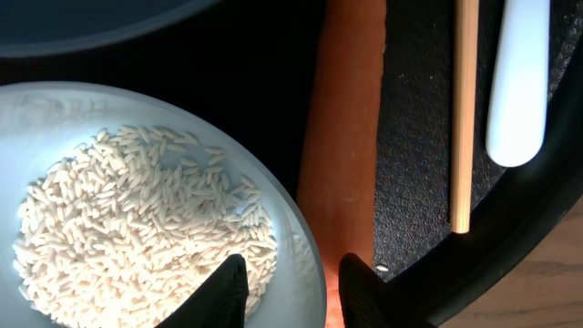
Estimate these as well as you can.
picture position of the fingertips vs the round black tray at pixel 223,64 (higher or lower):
lower
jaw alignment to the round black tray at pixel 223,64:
left by 25 mm and up by 58 mm
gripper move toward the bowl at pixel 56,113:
left by 75 mm, up by 46 mm and forward by 20 mm
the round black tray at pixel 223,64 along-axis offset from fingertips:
41 mm
